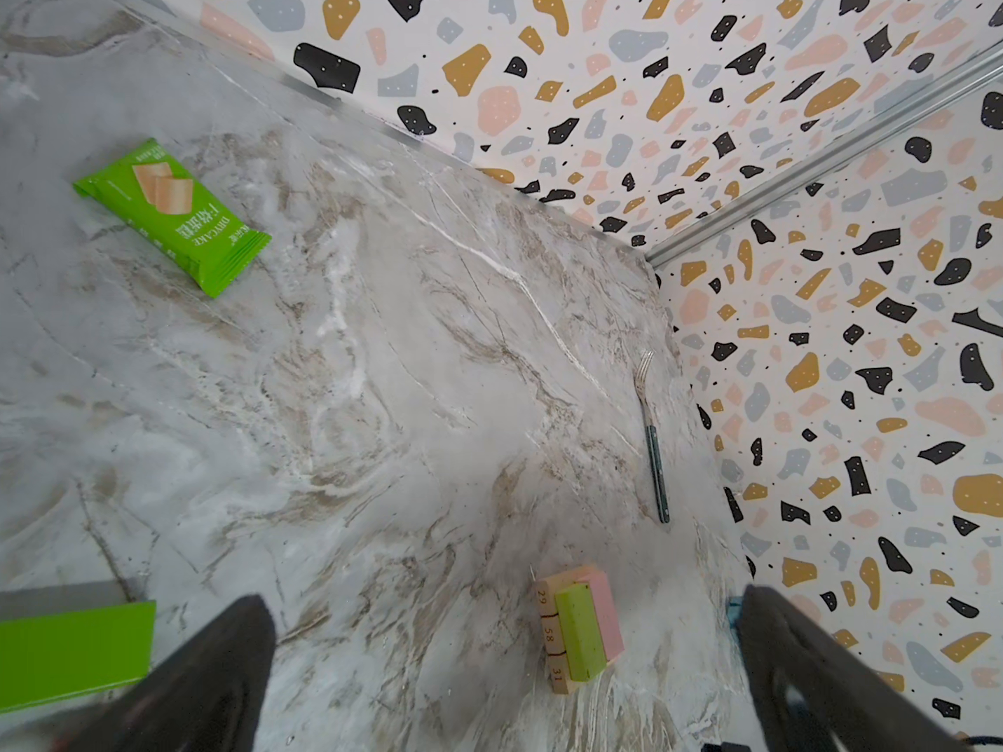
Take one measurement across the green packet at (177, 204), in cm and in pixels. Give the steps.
Physical size ≈ 4.4 cm
Edge pixels: (148, 239), (197, 181)
Apparent size = √((197 − 148)² + (239 − 181)²) = 76 px
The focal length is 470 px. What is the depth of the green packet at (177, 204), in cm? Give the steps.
Distance = focal length × physical size / apparent size = 470 × 4.4 / 76 = 27.2 cm
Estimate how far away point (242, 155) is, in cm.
33.4
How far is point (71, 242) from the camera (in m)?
0.24
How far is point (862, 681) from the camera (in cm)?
6.7
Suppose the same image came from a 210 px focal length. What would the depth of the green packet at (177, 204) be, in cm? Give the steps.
Distance = focal length × physical size / apparent size = 210 × 4.4 / 76 = 12.2 cm
